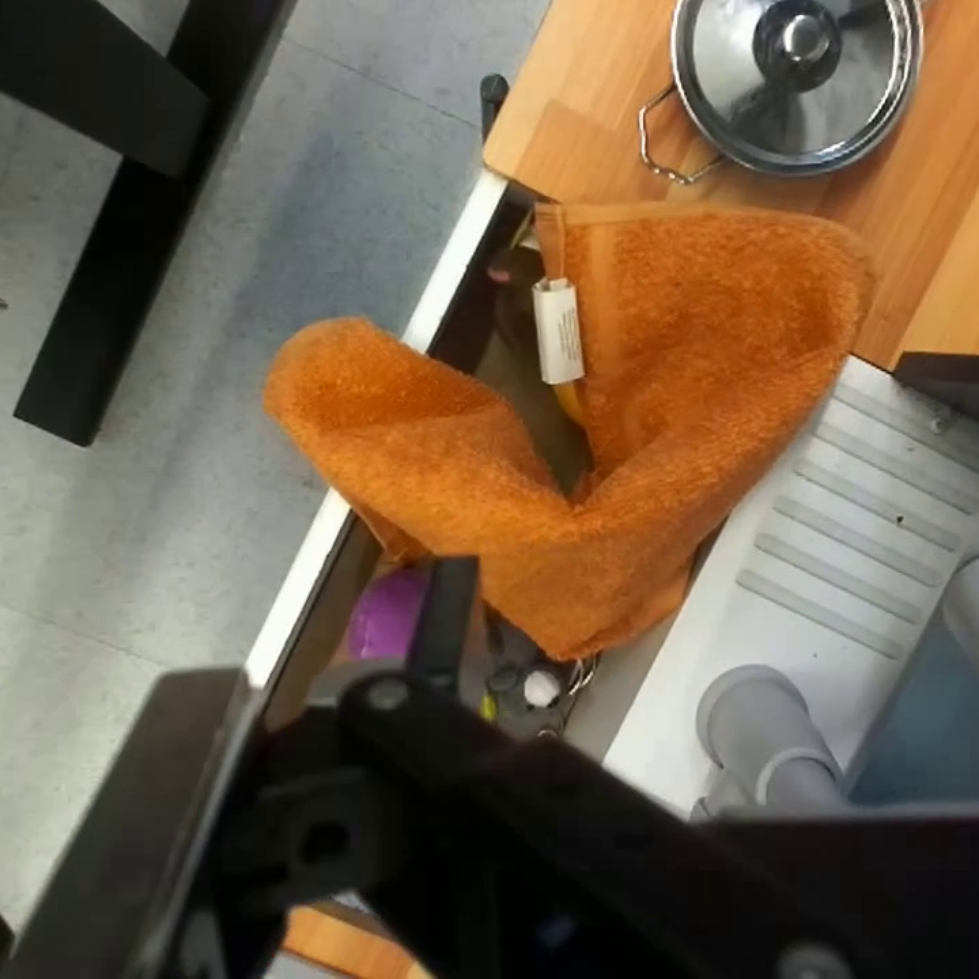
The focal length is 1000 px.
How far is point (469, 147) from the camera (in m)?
0.943
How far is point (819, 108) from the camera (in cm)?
39.0
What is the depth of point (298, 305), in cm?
94.2
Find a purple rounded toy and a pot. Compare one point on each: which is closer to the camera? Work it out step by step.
Purple rounded toy: at (386, 613), depth ≈ 49.5 cm
Pot: at (797, 70), depth ≈ 38.2 cm
Compare the depths: 38.2 < 49.5
Closer to the camera: pot
